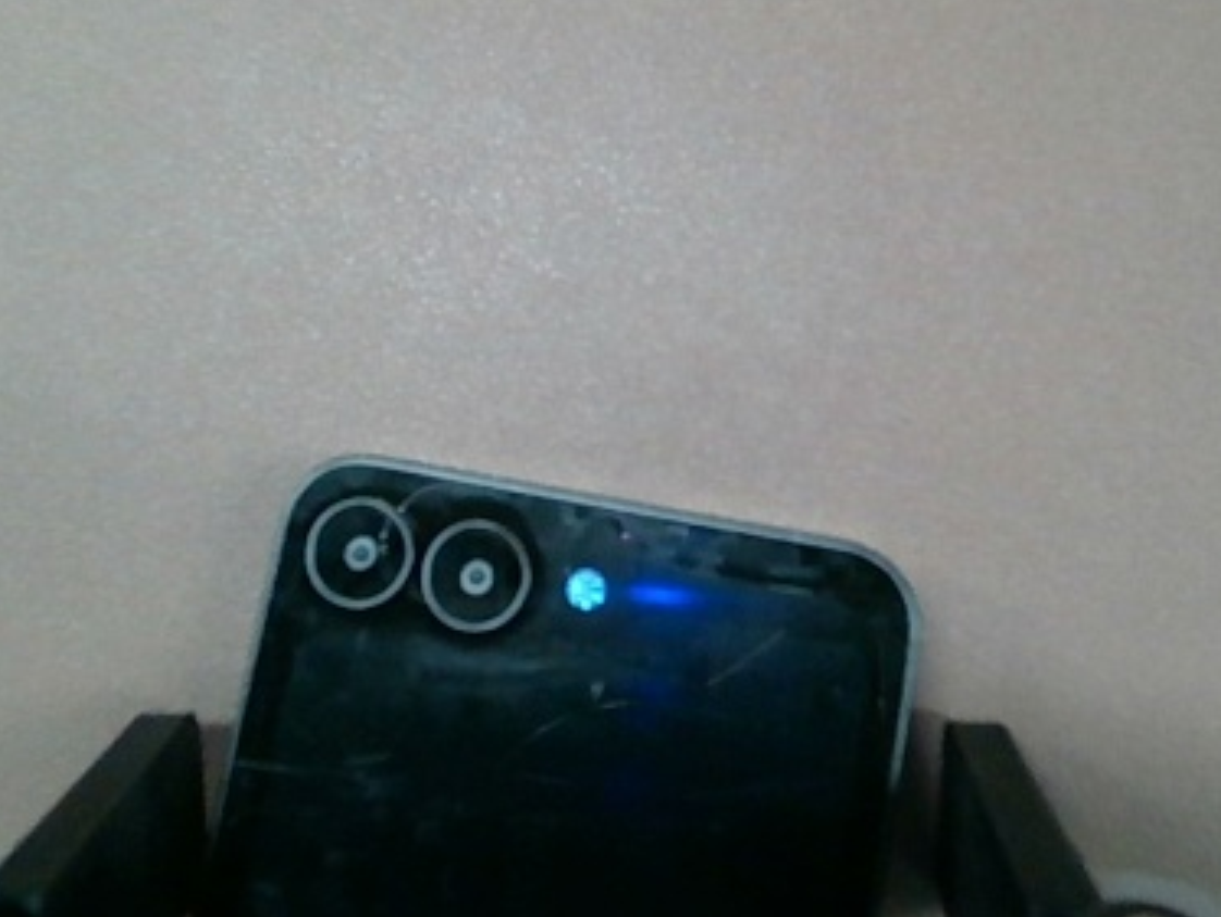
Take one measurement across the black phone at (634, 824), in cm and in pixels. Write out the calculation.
Physical span ≈ 7.5 cm
Edges: (234, 759), (882, 865)
Span in pixels = √((882 − 234)² + (865 − 759)²) = 657 px
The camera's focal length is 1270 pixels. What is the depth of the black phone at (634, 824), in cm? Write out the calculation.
Depth = focal length × physical span ÷ span in pixels = 1270 × 7.5 ÷ 657 = 14.5 cm
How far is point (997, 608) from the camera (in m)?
0.15
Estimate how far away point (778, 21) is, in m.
0.17
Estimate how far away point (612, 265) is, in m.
0.16
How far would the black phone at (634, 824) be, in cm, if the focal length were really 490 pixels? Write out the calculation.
Depth = focal length × physical span ÷ span in pixels = 490 × 7.5 ÷ 657 = 5.6 cm
